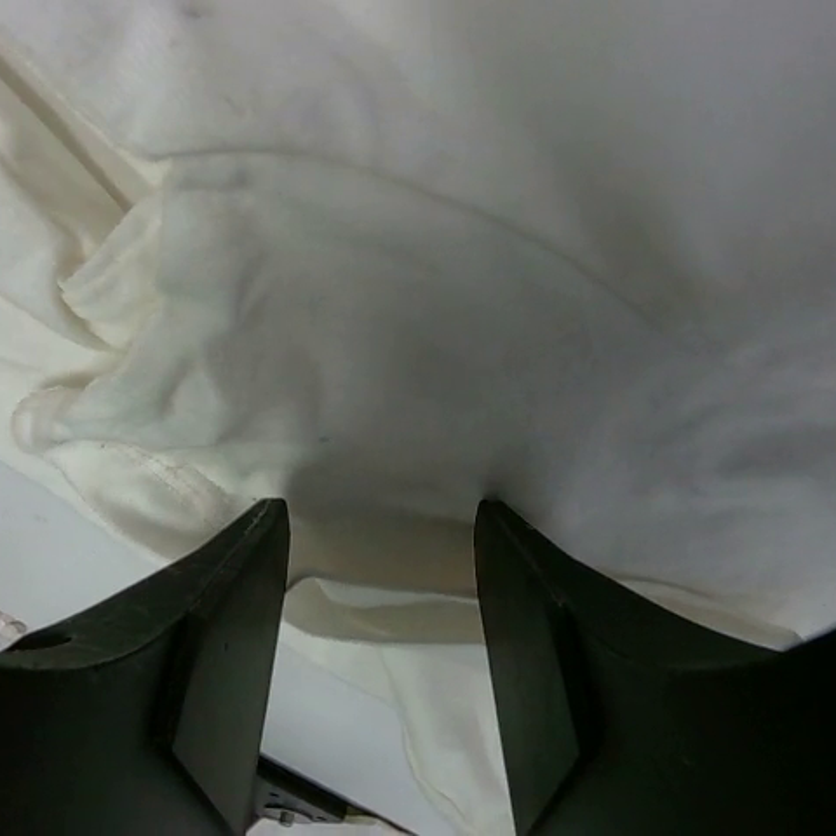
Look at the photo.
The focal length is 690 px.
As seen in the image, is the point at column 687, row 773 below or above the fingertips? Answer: The point at column 687, row 773 appears below the fingertips in the image.
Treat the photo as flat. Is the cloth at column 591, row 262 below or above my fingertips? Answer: The cloth at column 591, row 262 appears above the fingertips in the photo.
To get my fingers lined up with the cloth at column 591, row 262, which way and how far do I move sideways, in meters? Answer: 0.031 m right to line up with the cloth at column 591, row 262.
